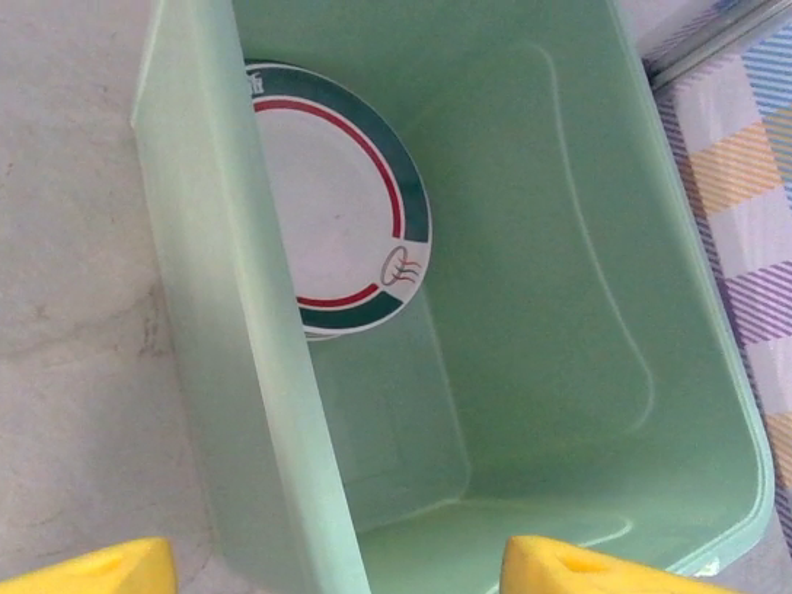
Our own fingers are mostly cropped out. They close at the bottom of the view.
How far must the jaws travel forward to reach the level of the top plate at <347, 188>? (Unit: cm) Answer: 33.3
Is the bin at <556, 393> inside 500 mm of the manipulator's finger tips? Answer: Yes
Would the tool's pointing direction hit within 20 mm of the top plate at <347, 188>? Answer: Yes
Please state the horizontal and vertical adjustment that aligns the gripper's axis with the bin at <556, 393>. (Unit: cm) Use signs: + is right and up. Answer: 14.3, -11.3
